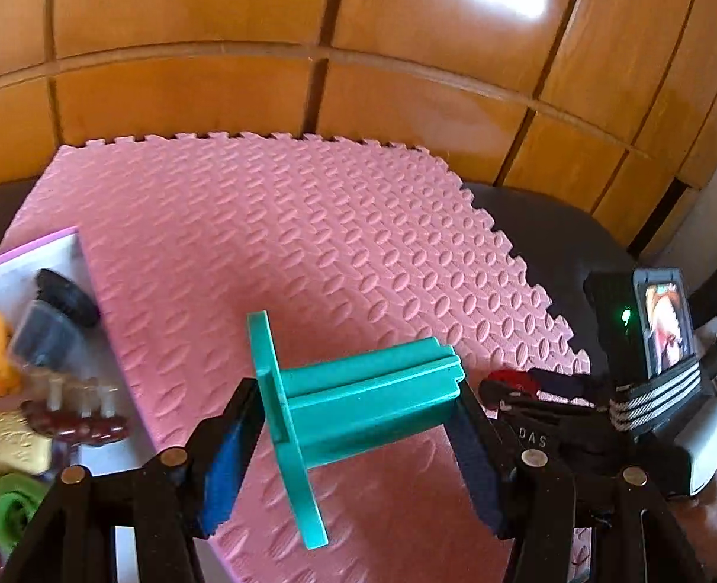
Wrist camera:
<question>Let me know the depth of the surface at <546, 100>.
A) 116 centimeters
B) 53 centimeters</question>
<answer>B</answer>
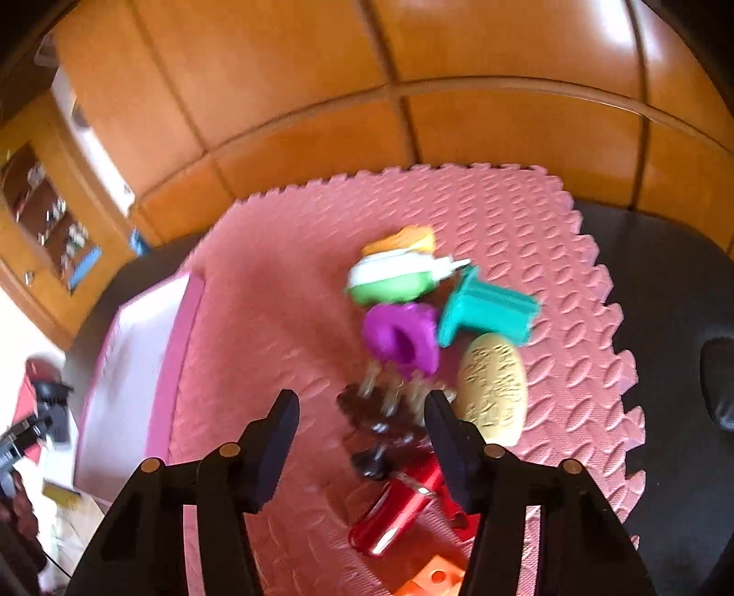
<question>Let me know the depth of the surface at <565, 388>.
A) 15 centimeters
B) 33 centimeters
C) 22 centimeters</question>
<answer>A</answer>
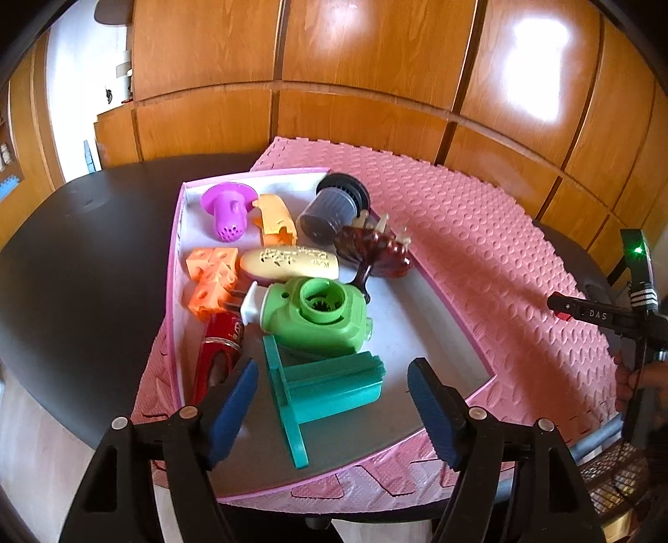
<question>Let me know the depth of the surface at <274, 164>.
A) 36 centimeters
B) 20 centimeters
C) 11 centimeters</question>
<answer>A</answer>
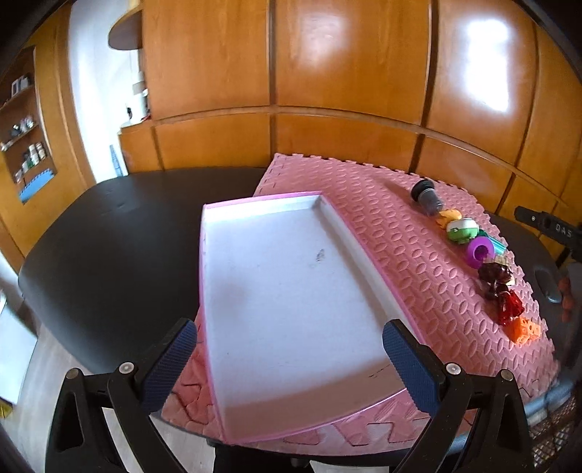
<question>Let me know the depth of the surface at <303, 402>.
A) 16 centimeters
B) 28 centimeters</question>
<answer>A</answer>
